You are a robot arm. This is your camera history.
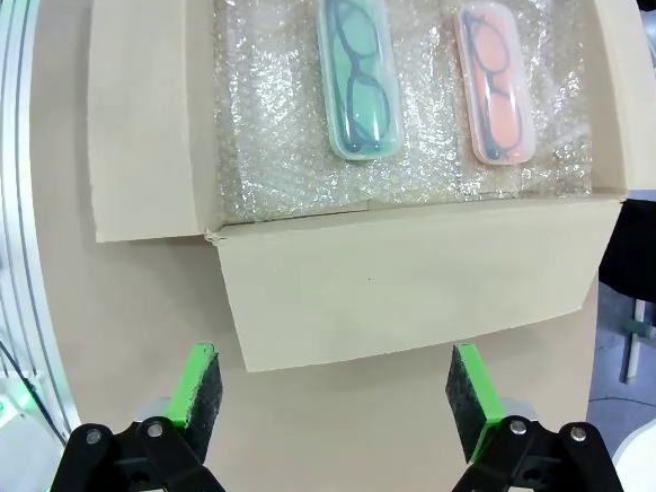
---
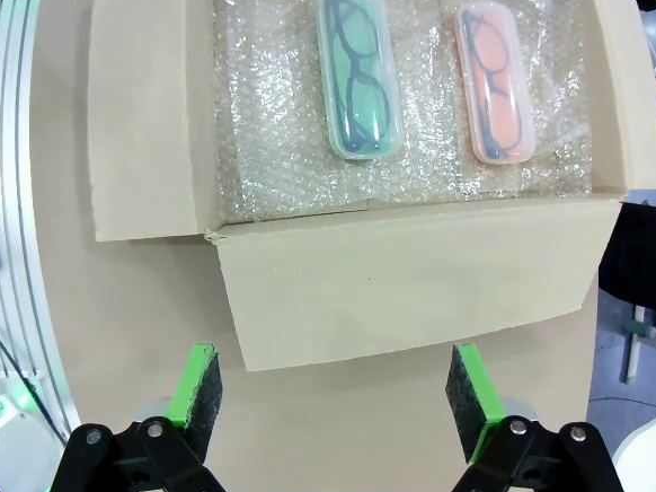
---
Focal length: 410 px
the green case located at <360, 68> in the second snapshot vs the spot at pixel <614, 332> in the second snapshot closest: The green case located at <360, 68> in the second snapshot
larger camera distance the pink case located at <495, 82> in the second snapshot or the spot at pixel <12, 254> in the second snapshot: The spot at pixel <12, 254> in the second snapshot
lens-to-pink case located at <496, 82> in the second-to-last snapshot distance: 0.336 m
